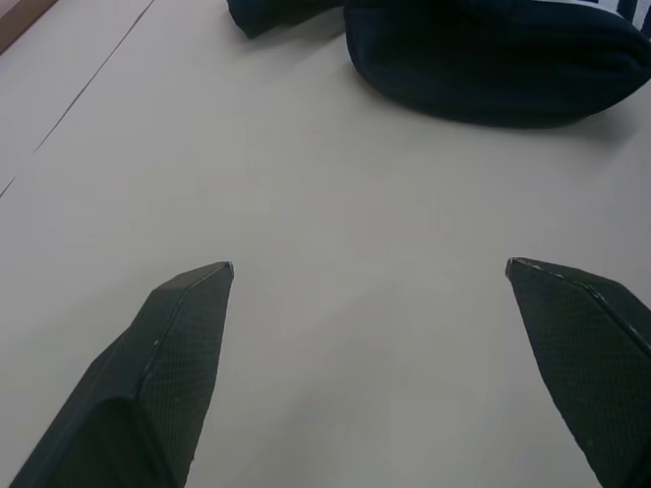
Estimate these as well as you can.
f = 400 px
<question>please estimate depth for the spot at (203, 316)
[cm] Leave out the unit.</question>
<answer>8.0</answer>
<question>Checking: how far is the spot at (300, 69) from my camera right now? [cm] Leave out the unit.</question>
<answer>29.4</answer>
<question>the spot at (505, 39) further than 50 centimetres from cam</question>
<answer>no</answer>
<question>How much is the distance from the spot at (203, 316) to the spot at (300, 69)? [cm] Leave out the unit.</question>
<answer>25.8</answer>
<question>Is the spot at (165, 458) farther from the camera than the spot at (257, 35)?</question>
<answer>no</answer>
<question>Estimate how far from the lens the spot at (329, 34) is. [cm] Leave out the unit.</question>
<answer>30.9</answer>
<question>Give me the depth of the spot at (141, 35). [cm] Leave out the unit.</question>
<answer>35.2</answer>
